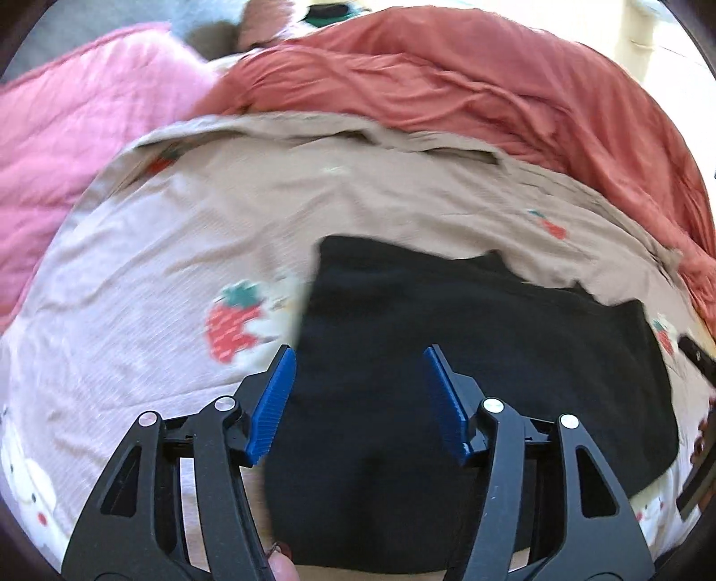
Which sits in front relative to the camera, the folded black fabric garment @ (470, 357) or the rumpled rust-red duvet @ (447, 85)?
Looks like the folded black fabric garment.
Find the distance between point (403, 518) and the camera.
Somewhere near 9.9 centimeters.
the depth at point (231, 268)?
21.9 centimeters or so.
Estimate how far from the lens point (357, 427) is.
The depth is 13.4 centimeters.
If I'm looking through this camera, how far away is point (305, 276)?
It's 22.1 centimeters away.
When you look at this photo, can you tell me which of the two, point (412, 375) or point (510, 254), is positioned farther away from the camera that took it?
It's point (510, 254).
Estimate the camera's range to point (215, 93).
Around 41.9 centimeters.
